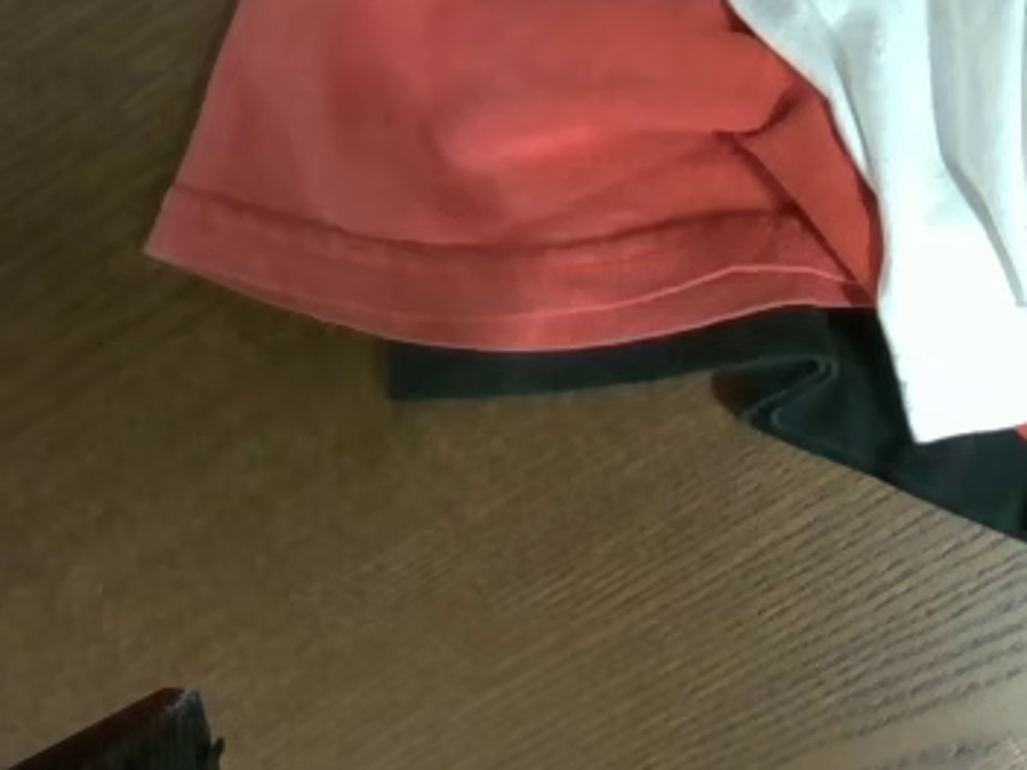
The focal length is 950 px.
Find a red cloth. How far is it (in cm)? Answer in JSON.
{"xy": [519, 162], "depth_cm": 19.6}
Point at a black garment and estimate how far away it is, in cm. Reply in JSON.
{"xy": [797, 361], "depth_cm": 19.1}
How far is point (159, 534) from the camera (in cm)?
20.8
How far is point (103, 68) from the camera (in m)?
0.203
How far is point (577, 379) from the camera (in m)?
0.200
